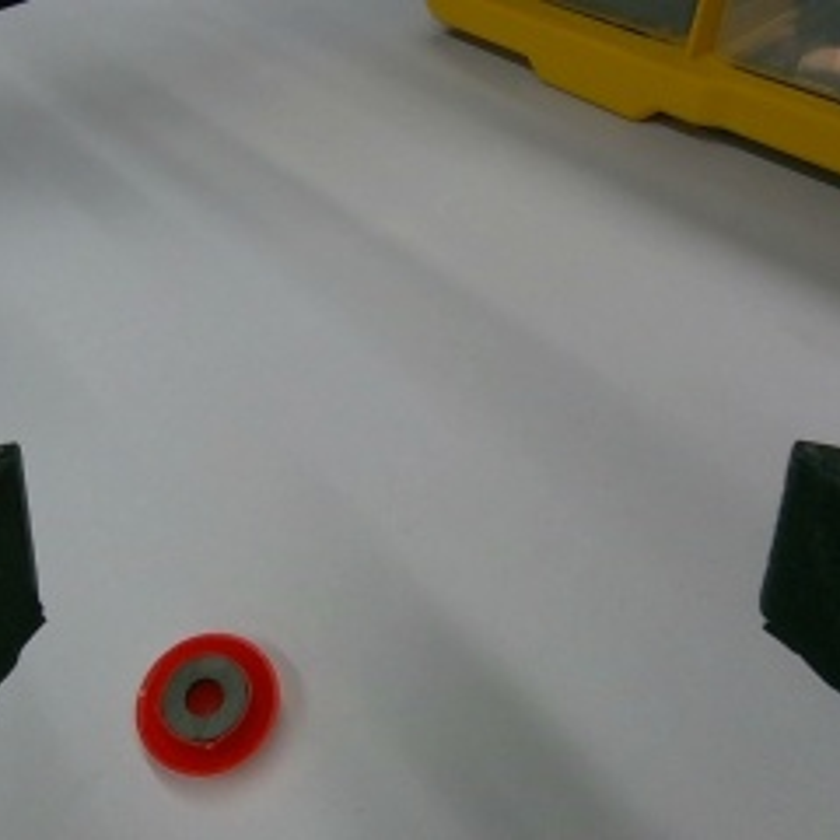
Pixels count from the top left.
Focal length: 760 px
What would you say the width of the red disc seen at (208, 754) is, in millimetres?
It measures about 29 mm.
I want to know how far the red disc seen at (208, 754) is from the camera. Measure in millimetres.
Roughly 146 mm from the viewpoint.
